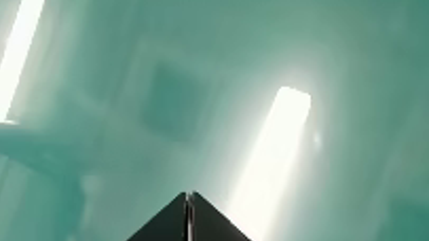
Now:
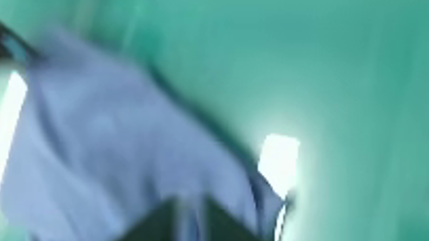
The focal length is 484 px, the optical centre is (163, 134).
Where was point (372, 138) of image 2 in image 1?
[425, 142]
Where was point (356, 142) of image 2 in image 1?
[403, 144]
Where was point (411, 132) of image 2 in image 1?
out of view
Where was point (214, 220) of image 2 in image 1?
on the gripper
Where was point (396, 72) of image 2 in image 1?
out of view
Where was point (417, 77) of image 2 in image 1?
out of view
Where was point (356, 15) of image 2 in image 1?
out of view
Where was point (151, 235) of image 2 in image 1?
on the gripper
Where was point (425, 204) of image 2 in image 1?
out of view
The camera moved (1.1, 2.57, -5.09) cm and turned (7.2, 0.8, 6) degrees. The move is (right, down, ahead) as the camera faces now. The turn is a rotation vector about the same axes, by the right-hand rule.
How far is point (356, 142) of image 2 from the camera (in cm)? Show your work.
Match in image 1: (403, 144)
Lens distortion: small
With the camera's turn undone = (403, 144) rotated by (-7.2, -0.8, -6) degrees = (399, 180)
Shift in x = 399 - 356 = 43 px
Pixels from centre = 399 - 163 = 236 px
Depth = (focal length * move right - pixels from centre * move ahead) / shift = (484 * 1.1 - 236 * (-5.09)) / 43 = (532.4 - (-1201.24)) / 43 = 1733.64 / 43 = 40.3 cm
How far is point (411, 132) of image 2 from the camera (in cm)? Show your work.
Match in image 1: out of view, so can't triangulate
Estimated depth ≈ 37.5 cm
